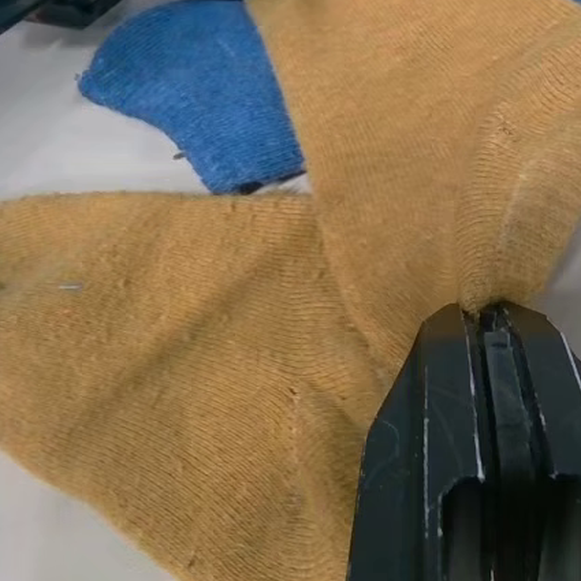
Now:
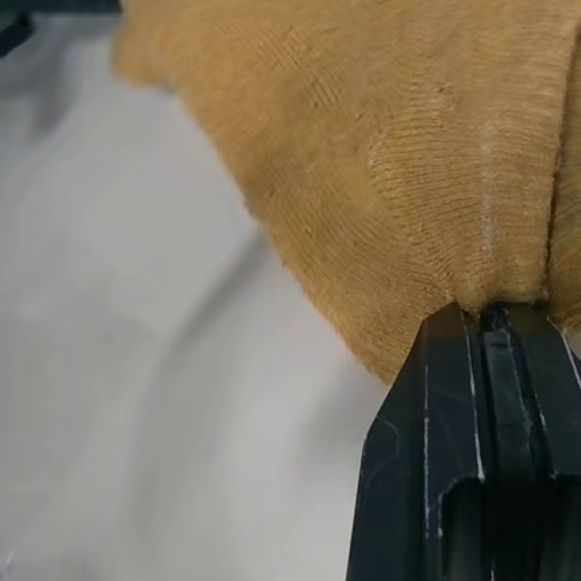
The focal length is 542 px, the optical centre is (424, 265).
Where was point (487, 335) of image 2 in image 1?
on the gripper
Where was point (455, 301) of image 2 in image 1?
moved
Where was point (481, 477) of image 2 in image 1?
on the gripper
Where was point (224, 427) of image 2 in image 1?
out of view
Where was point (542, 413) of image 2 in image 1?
on the gripper
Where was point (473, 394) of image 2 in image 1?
on the gripper
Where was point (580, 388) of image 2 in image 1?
on the gripper
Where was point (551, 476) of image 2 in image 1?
on the gripper
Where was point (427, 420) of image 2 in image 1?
on the gripper
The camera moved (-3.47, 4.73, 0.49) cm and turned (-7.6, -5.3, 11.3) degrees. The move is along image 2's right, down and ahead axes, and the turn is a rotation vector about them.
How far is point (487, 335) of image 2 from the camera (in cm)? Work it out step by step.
In image 1: it moves with the camera, so can't triangulate
Depth ≈ 7.8 cm
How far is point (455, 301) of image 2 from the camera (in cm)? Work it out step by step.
In image 1: it moved, so can't triangulate
Depth ≈ 9.1 cm
